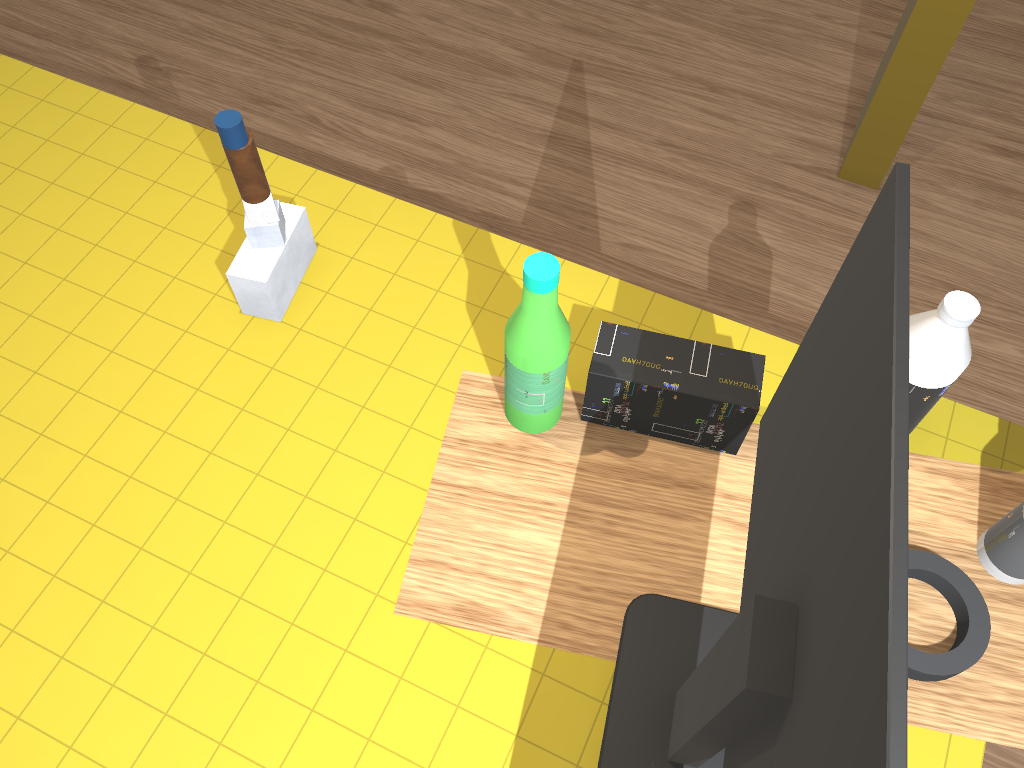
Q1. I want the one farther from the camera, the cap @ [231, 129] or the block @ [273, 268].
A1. The block

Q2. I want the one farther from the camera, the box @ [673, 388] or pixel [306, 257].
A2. Pixel [306, 257]

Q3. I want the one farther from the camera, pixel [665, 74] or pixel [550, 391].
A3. Pixel [665, 74]

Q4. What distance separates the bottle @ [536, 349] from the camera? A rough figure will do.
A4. 76 centimetres

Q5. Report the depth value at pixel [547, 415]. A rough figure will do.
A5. 86 centimetres

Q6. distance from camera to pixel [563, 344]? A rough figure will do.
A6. 77 centimetres

